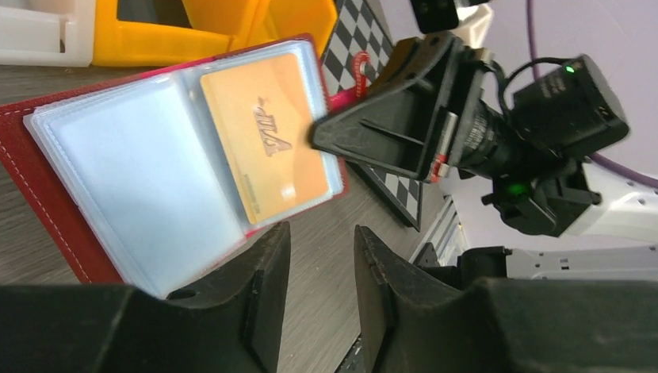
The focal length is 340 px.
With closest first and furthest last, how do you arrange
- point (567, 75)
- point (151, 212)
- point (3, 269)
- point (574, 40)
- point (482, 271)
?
1. point (151, 212)
2. point (3, 269)
3. point (567, 75)
4. point (482, 271)
5. point (574, 40)

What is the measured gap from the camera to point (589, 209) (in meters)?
0.295

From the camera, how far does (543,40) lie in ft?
1.994

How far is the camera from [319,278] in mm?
381

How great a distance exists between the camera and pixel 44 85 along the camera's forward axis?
0.211 m

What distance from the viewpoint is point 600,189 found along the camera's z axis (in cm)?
29.9

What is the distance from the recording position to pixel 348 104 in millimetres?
214

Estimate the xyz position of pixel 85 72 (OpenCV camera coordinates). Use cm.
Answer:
(-16.7, -7.8, 23.1)

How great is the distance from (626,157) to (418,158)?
602 mm

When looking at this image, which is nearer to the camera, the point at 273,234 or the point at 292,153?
the point at 273,234

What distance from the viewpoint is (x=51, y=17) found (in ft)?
0.592

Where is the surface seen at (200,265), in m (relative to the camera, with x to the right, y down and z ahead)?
(-0.066, 0.041, 0.175)

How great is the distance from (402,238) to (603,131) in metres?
0.348

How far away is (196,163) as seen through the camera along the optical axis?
170mm

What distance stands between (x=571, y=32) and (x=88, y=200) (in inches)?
28.92

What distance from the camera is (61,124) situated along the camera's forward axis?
13.0 cm

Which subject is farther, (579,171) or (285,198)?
(579,171)

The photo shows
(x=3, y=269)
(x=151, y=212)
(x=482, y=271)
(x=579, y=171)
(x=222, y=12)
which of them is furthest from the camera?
(x=482, y=271)

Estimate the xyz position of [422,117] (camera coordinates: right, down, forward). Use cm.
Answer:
(6.3, -4.7, 23.1)

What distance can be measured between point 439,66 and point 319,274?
25.1cm

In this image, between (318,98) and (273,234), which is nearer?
(273,234)

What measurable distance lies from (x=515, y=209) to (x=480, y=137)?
0.091 m
